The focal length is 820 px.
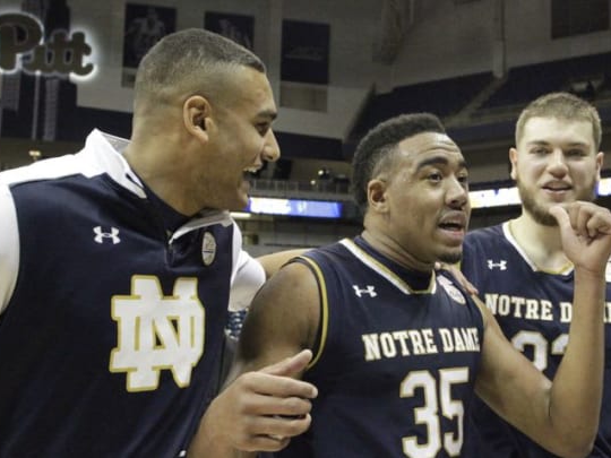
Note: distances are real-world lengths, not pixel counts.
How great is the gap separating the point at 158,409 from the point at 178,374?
0.10 m

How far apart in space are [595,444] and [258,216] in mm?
26270

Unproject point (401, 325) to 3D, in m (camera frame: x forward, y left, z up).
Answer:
(2.46, -0.29, -0.29)

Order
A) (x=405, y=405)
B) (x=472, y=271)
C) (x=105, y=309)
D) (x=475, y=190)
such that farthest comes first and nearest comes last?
1. (x=475, y=190)
2. (x=472, y=271)
3. (x=405, y=405)
4. (x=105, y=309)

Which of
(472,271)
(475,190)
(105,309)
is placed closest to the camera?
(105,309)

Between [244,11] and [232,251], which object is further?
[244,11]

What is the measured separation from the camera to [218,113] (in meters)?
2.14

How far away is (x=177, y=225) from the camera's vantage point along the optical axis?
7.22 ft

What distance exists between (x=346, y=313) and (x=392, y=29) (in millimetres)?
27888

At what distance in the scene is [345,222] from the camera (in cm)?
2886

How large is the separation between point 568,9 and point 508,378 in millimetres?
26307

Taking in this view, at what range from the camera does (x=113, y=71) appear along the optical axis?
2836 centimetres

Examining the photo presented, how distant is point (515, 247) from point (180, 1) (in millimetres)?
27605

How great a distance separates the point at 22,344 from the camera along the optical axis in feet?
6.13

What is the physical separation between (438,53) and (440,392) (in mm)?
28008

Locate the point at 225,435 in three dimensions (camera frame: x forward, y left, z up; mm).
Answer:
(1909, 185, -481)

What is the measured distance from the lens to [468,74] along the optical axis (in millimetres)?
28229

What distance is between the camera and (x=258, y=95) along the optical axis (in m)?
2.20

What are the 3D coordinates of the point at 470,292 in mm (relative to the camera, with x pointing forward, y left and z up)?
(2789, -565, -218)

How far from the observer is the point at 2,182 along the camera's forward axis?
189 cm

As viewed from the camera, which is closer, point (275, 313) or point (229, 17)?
point (275, 313)

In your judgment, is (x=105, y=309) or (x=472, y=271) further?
(x=472, y=271)

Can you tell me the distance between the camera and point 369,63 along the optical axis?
99.3 feet
